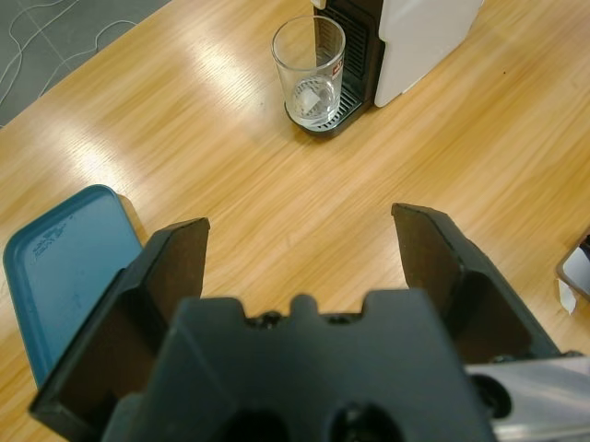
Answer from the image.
depth to point (314,29): 28.4 centimetres
3D dist point (175,75) to point (19,301): 37.2 centimetres
measured depth of point (466,296): 7.8 centimetres
closest to lens, point (175,75) or point (404,391): point (404,391)
